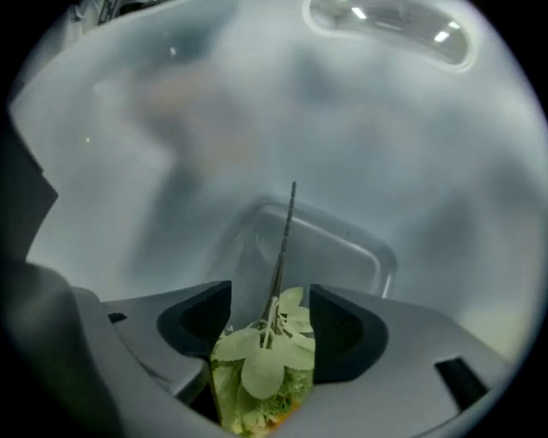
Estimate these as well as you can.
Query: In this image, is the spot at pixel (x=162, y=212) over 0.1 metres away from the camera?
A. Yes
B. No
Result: A.
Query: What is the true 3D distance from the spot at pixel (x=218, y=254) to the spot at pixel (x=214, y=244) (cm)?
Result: 1.7 centimetres
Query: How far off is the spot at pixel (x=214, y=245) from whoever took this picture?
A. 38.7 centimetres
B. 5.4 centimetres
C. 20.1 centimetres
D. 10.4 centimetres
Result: C.
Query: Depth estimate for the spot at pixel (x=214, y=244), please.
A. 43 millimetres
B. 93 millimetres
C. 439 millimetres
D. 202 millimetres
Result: D.
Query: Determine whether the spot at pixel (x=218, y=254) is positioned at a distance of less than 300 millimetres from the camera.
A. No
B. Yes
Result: B.
